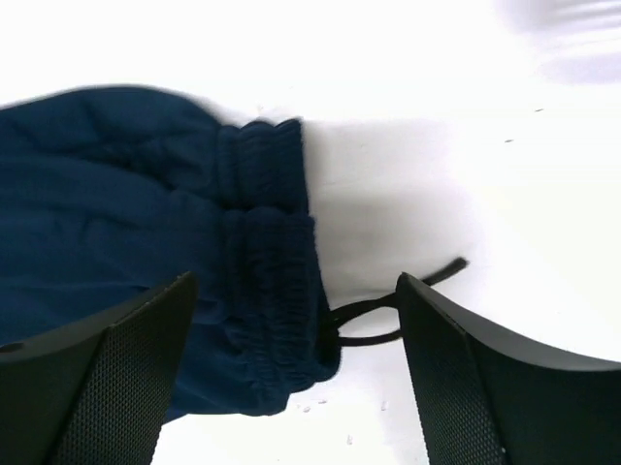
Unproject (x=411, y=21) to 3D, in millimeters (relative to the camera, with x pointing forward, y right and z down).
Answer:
(197, 53, -113)

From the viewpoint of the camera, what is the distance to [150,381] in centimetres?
11.1

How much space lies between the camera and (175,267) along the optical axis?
0.205 m

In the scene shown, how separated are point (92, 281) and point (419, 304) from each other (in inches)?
7.84

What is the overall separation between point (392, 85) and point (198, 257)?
0.466ft

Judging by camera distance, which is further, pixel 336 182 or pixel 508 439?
pixel 336 182

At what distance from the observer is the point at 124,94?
0.205 metres

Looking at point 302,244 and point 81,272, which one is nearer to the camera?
point 302,244

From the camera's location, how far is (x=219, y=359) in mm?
220

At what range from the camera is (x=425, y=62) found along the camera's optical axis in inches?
8.08

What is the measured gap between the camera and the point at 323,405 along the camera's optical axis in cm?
31.3

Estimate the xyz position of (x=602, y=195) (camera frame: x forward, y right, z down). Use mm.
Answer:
(239, 186, -28)

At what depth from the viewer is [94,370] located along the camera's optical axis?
0.270 feet

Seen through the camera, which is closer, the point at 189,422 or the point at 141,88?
the point at 141,88

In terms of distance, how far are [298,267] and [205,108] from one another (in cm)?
10.3

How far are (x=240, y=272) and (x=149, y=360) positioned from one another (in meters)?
0.094

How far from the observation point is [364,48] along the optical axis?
0.662 ft

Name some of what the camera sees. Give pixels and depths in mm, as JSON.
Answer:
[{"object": "thin dark drawstring", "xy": [372, 304], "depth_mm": 268}, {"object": "gathered waistband", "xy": [267, 292], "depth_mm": 202}]
